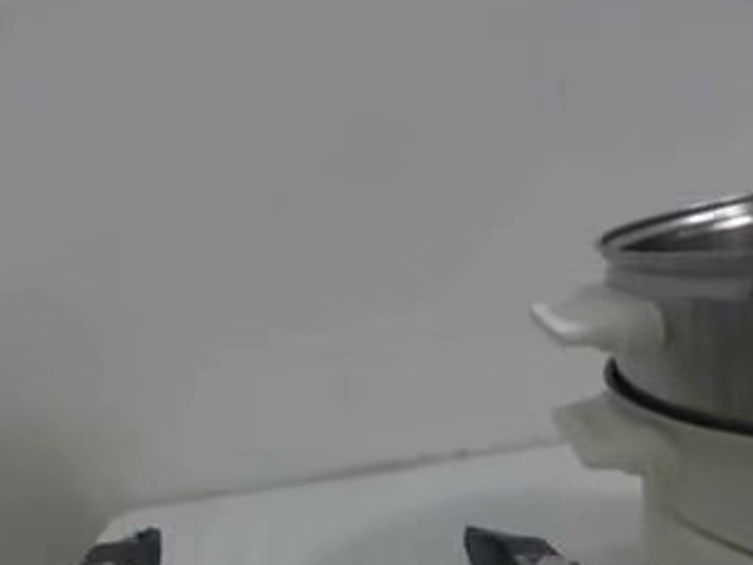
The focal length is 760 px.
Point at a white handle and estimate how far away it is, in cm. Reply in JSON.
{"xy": [605, 320], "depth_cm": 34.2}
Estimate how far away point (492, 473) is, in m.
0.694
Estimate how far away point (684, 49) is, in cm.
65.5
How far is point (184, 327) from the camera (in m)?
0.744
